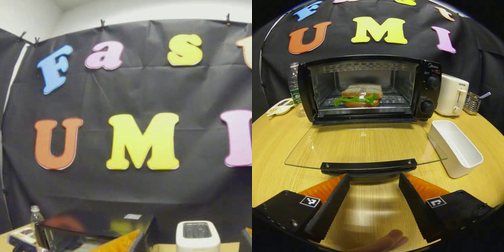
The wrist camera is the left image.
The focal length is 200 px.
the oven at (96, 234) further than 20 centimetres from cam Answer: yep
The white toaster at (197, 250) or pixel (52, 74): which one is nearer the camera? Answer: white toaster at (197, 250)
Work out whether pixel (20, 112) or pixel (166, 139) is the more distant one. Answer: pixel (20, 112)
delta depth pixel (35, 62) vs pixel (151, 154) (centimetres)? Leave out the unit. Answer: 25.4
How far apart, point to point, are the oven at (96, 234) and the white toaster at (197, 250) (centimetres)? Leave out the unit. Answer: 27.6
